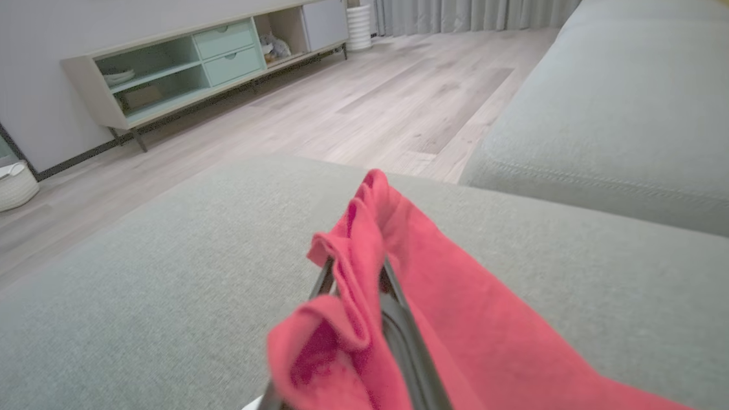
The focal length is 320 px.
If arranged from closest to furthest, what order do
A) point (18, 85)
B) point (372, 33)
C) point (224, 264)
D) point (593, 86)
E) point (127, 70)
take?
point (224, 264)
point (593, 86)
point (18, 85)
point (127, 70)
point (372, 33)

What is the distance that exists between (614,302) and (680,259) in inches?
3.25

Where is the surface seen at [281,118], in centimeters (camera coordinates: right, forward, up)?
(-47.1, 183.3, 48.8)

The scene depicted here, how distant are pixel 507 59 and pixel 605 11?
974mm

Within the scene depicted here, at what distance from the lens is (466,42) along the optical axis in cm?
286.5

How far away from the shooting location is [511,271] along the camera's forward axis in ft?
0.77

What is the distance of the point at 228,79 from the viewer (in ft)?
6.50

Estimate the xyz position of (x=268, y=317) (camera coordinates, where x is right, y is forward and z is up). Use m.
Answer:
(-0.071, 0.227, -0.083)

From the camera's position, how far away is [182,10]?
6.573 ft

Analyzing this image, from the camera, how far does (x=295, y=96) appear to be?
2182mm

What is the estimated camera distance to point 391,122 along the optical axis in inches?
61.22

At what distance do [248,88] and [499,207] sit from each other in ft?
8.57

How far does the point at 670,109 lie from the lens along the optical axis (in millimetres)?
461

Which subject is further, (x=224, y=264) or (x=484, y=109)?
(x=484, y=109)

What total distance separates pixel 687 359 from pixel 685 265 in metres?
0.09

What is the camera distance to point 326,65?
112.47 inches

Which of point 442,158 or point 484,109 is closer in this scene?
point 442,158

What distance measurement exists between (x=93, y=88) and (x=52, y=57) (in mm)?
259

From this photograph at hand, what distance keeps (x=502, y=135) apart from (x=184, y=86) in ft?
6.87

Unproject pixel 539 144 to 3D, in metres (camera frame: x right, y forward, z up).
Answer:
(0.248, 0.466, 0.085)

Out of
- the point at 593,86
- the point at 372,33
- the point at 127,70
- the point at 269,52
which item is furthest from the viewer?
the point at 372,33

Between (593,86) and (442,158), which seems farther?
(442,158)

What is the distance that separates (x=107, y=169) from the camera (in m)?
1.59
